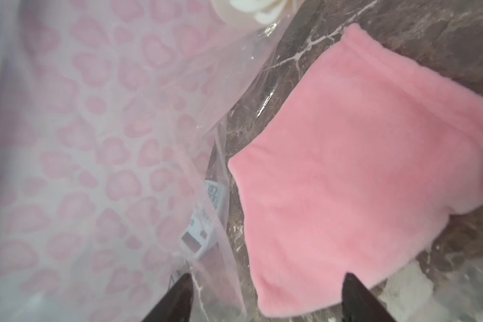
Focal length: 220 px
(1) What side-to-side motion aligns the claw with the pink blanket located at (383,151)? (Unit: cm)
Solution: 9.8cm right
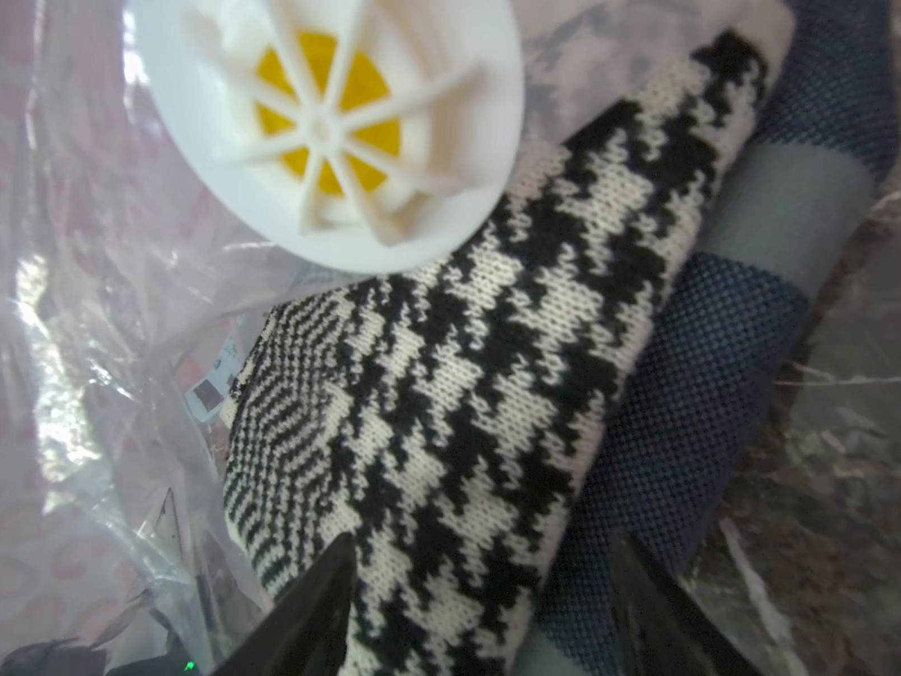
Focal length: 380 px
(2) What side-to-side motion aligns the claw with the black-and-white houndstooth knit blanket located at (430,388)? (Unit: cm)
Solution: 1.5cm left
